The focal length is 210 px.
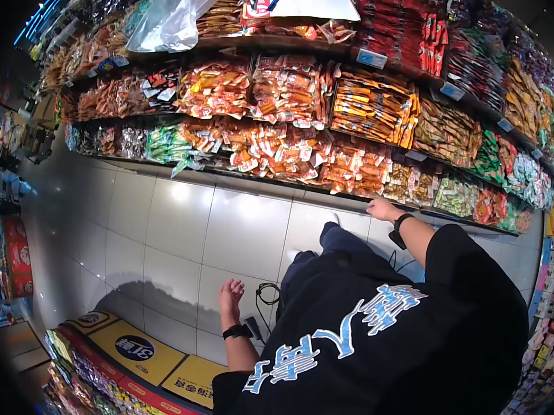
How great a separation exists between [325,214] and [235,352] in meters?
1.15

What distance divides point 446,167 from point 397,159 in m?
0.29

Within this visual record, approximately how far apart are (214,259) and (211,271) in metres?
0.10

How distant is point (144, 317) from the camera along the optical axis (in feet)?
5.05

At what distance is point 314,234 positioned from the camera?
4.719 feet

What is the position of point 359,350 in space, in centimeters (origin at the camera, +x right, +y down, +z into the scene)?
(8.6, 15.8, 18.2)

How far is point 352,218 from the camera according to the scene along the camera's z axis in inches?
58.18

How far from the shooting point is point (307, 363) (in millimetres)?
211

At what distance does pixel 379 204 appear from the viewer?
0.63 metres

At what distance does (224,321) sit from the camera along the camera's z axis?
52.3 centimetres

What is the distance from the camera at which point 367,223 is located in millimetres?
1509

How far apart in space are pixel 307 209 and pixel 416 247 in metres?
1.05

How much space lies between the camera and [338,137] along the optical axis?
0.82 metres

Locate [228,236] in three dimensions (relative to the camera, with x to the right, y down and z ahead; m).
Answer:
(-0.417, 0.249, 1.786)

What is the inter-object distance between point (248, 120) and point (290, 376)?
0.84 m

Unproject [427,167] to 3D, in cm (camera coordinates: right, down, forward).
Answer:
(71.0, -19.0, 81.7)

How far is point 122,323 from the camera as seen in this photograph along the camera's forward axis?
1.49 meters
